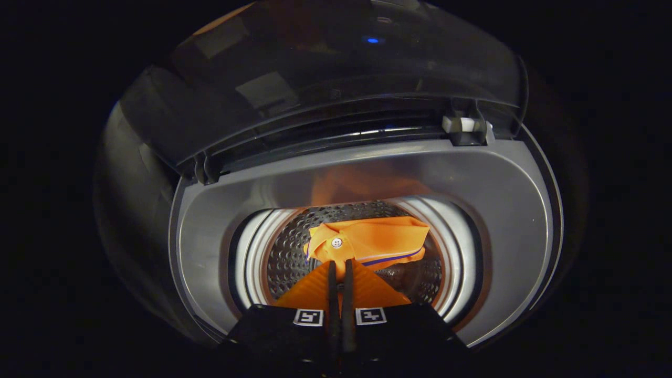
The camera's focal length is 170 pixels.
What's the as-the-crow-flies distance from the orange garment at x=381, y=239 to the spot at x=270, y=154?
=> Approximately 12.3 centimetres.
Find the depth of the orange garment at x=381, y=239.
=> Approximately 14.2 centimetres.
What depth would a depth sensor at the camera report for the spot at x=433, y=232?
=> Approximately 13.7 centimetres.
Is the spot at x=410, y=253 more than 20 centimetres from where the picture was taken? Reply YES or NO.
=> NO.
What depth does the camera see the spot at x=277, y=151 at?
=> Approximately 12.7 centimetres.
